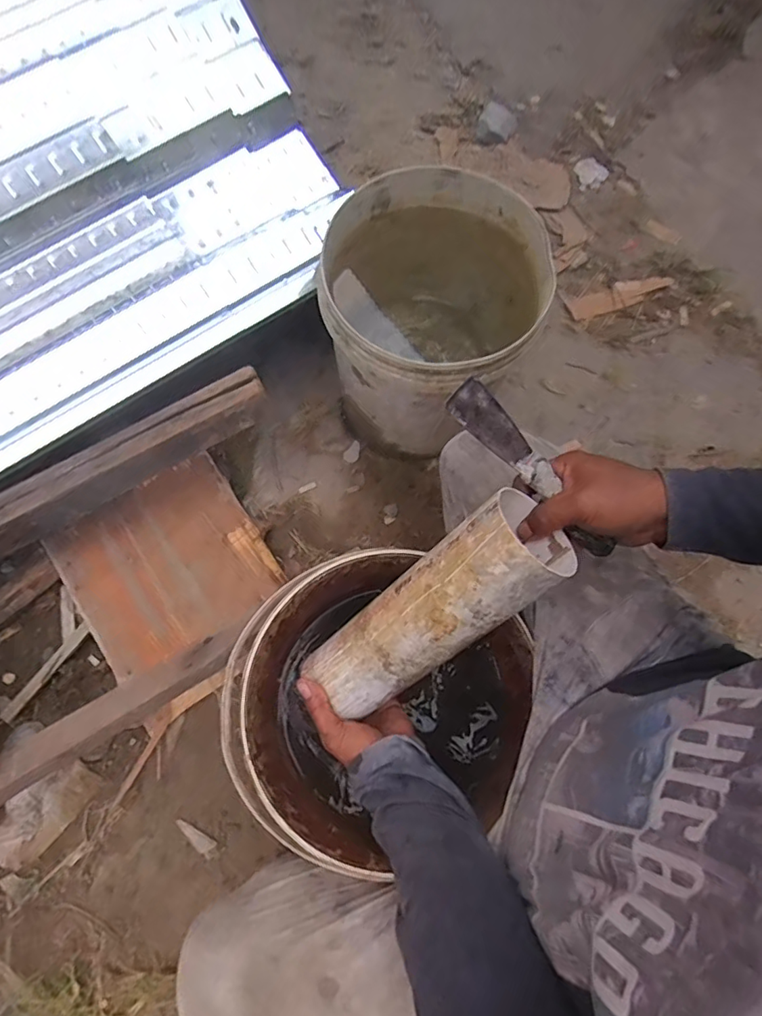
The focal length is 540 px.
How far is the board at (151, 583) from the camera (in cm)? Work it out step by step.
Edge pixels: (79, 614), (251, 520)
Real span across the view ≈ 31.8 cm
Span in pixels = √((251 − 79)² + (614 − 520)²) = 196 px
Depth = focal length × real span / span in pixels = 540 × 31.8 / 196 = 87.6 cm
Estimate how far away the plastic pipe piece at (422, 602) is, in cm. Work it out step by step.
Edge pixels: (343, 718), (561, 532)
Real span across the view ≈ 26.5 cm
Span in pixels = √((561 − 343)² + (718 − 532)²) = 287 px
Depth = focal length × real span / span in pixels = 540 × 26.5 / 287 = 49.9 cm
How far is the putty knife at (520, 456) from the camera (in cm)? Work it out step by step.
Edge pixels: (458, 387), (604, 557)
Real span across the view ≈ 19.2 cm
Span in pixels = √((604 − 458)² + (557 − 387)²) = 224 px
Depth = focal length × real span / span in pixels = 540 × 19.2 / 224 = 46.3 cm
